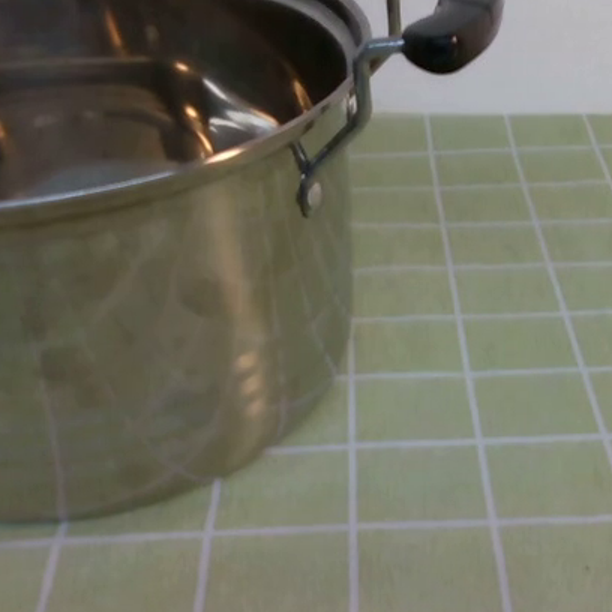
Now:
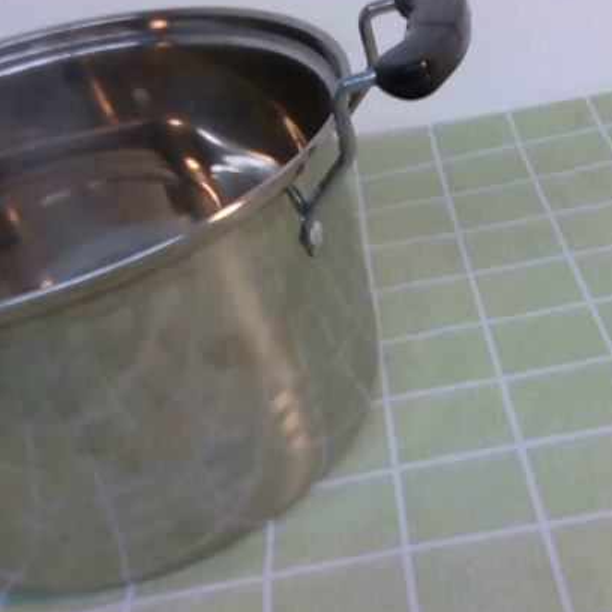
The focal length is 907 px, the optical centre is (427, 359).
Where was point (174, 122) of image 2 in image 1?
[180, 66]
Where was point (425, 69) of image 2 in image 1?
[454, 45]
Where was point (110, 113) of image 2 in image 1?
[118, 44]
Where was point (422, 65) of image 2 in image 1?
[452, 40]
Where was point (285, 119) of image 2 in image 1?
[294, 81]
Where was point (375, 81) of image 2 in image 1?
[401, 49]
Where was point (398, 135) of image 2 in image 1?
[394, 121]
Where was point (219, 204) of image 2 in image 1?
[213, 153]
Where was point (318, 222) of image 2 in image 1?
[318, 184]
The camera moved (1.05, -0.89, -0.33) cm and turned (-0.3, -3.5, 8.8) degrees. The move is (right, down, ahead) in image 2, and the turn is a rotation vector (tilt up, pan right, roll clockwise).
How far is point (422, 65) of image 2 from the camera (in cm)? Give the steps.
In image 1: (452, 40)
Lens distortion: small
Corrected for the turn = (452, 40) rotated by (0.3, 3.5, -8.8) degrees = (458, 30)
Shift in x = 458 − 422 = 36 px
Pixels from centre = 458 − 427 = 31 px
Depth = (focal length × move right − pixels from centre × move ahead) / shift = (907 × 1.05 − 31 × (-0.33)) / 36 = (952.35 − (-10.23)) / 36 = 962.58 / 36 = 26.7 cm
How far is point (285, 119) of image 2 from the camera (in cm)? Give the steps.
In image 1: (294, 81)
Lens distortion: small
Corrected for the turn = (294, 81) rotated by (0.3, 3.5, -8.8) degrees = (309, 97)
Shift in x = 309 − 285 = 24 px
Pixels from centre = 309 − 427 = -118 px
Depth = (focal length × move right − pixels from centre × move ahead) / shift = (907 × 1.05 − (-118) × (-0.33)) / 24 = (952.35 − 38.94) / 24 = 913.41 / 24 = 38.1 cm
